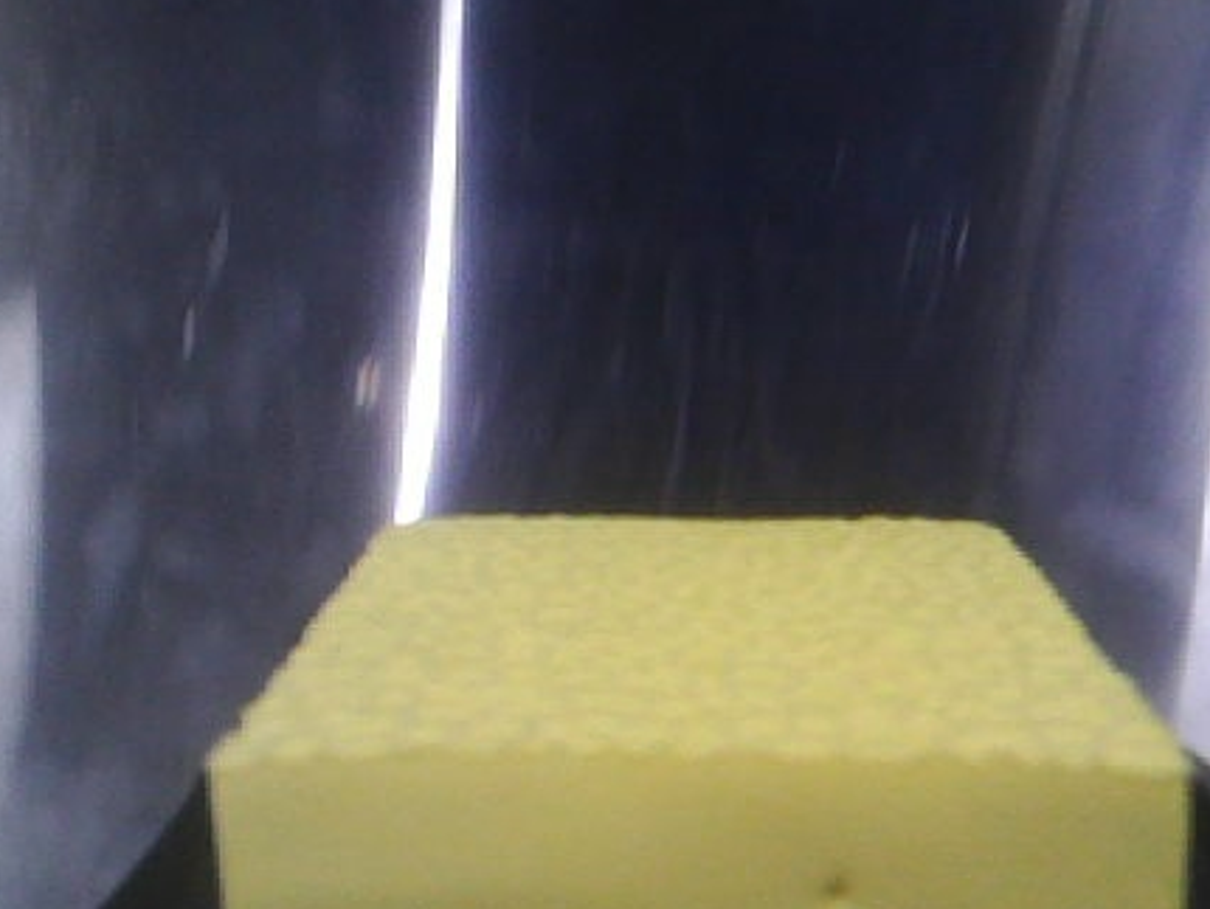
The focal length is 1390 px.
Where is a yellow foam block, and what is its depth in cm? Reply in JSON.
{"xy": [665, 856], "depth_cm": 7.3}
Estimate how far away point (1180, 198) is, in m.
0.270
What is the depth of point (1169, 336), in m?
0.258
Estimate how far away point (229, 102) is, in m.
0.285
